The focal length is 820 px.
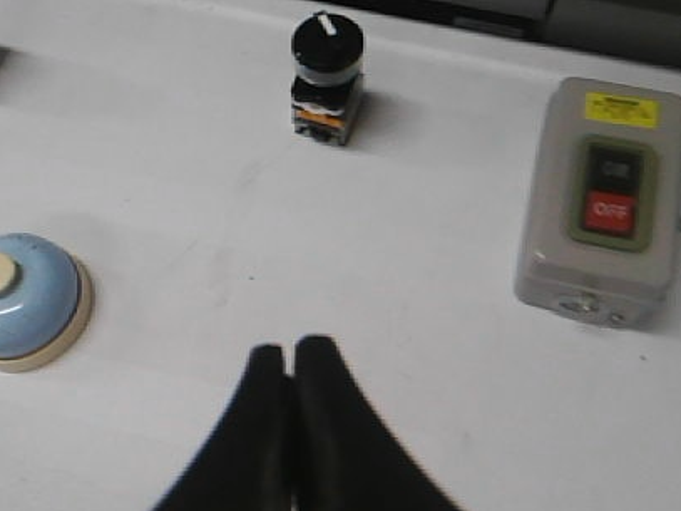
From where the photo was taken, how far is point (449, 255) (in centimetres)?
40.5

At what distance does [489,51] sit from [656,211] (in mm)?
144

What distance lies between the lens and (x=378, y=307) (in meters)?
0.40

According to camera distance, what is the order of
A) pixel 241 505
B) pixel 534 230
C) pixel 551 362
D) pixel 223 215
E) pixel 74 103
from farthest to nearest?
pixel 74 103 > pixel 223 215 > pixel 551 362 > pixel 534 230 > pixel 241 505

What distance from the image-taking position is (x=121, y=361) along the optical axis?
0.38 meters

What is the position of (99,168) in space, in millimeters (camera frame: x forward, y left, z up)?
(425, 127, 46)

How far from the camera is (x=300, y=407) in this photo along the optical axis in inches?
3.72

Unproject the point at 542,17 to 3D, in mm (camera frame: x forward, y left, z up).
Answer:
(455, -112, 131)

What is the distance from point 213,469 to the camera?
8.1 centimetres

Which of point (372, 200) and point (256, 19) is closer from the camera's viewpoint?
point (372, 200)

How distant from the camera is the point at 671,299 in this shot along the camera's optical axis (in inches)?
15.63

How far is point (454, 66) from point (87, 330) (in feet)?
0.78

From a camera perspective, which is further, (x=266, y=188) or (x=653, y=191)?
(x=266, y=188)

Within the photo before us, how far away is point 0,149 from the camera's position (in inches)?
16.90

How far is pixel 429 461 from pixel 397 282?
0.08m

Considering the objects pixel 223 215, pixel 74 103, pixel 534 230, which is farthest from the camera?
pixel 74 103

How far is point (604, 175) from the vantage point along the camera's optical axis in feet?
1.19

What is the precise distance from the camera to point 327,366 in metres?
0.10

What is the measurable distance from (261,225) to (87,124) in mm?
115

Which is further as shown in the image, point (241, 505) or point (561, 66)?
point (561, 66)

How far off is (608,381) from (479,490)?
0.08 m

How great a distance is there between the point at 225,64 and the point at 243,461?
15.53 inches

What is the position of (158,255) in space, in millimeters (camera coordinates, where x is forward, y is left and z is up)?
(405, 90, 0)
